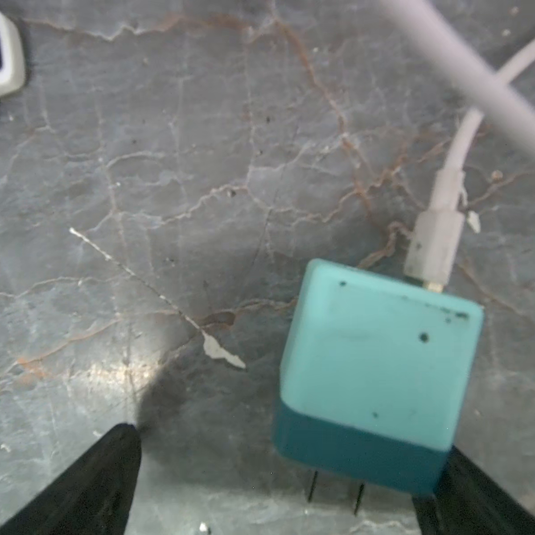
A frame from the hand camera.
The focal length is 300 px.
breadth of the teal plug at <381, 342> - 4.4 centimetres
